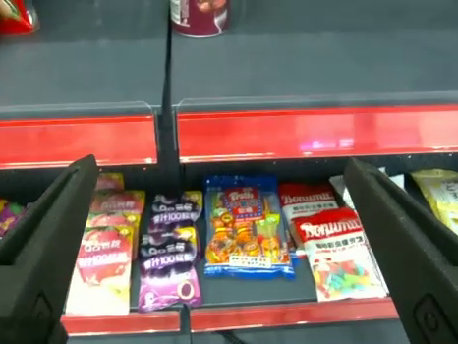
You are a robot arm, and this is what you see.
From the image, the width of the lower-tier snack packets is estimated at 15.5 centimeters.
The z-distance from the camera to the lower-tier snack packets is 63.2 centimeters.
